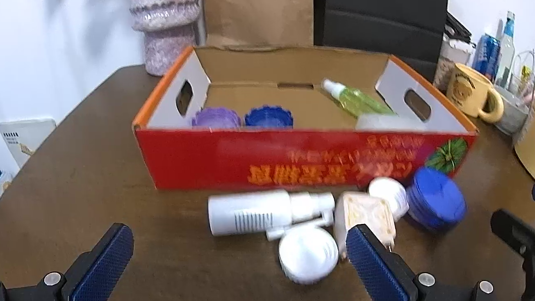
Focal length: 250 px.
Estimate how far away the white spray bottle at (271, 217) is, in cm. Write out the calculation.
Physical span ≈ 3.6 cm
Opposite edges: (269, 191), (273, 239)
Span in the image = √((273 − 269)² + (239 − 191)²) = 48 px
Distance = focal length × physical span / span in the image = 250 × 3.6 / 48 = 18.8 cm
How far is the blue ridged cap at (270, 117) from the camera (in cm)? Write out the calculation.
Physical span ≈ 5.4 cm
Opposite edges: (244, 117), (292, 117)
Span in the image = 292 − 244 = 48 px
Distance = focal length × physical span / span in the image = 250 × 5.4 / 48 = 28.1 cm
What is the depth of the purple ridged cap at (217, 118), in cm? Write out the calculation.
Physical span ≈ 5.4 cm
Opposite edges: (192, 118), (240, 118)
Span in the image = 240 − 192 = 48 px
Distance = focal length × physical span / span in the image = 250 × 5.4 / 48 = 28.1 cm
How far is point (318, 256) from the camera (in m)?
0.15
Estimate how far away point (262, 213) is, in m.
0.17
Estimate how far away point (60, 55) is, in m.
0.53
